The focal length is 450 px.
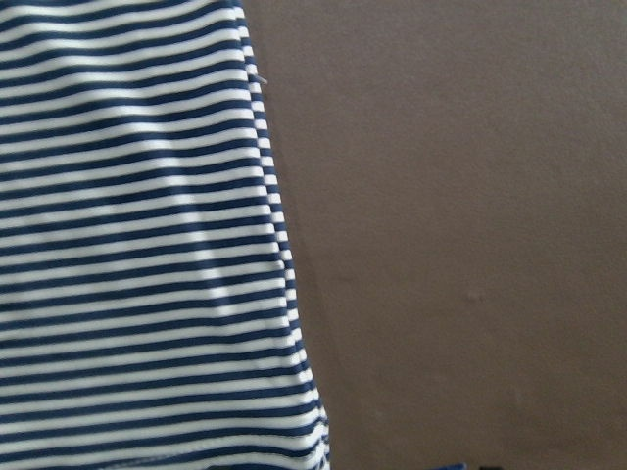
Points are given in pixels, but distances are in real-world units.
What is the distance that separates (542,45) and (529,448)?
0.440ft

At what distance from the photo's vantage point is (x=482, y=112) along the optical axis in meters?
0.15

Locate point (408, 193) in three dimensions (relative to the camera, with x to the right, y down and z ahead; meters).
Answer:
(0.031, -0.013, 0.152)

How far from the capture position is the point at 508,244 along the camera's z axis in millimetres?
151

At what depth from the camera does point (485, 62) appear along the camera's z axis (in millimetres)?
151

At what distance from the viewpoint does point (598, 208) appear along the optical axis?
15.0 cm

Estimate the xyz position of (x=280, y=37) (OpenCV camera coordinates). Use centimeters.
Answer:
(-1.1, -6.6, 15.3)

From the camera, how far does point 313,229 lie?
0.500 ft

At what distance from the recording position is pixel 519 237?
0.496 feet

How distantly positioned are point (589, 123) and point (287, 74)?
0.334ft

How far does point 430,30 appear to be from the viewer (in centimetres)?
15.1

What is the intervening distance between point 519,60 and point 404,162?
5.1 cm

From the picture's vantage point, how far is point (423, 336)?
0.15 metres

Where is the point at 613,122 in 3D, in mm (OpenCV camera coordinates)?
(99, -37, 150)

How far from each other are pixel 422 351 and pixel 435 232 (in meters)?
0.04

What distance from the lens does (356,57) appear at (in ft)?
0.50

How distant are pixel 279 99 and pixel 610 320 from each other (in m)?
0.13

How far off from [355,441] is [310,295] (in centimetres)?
5.1
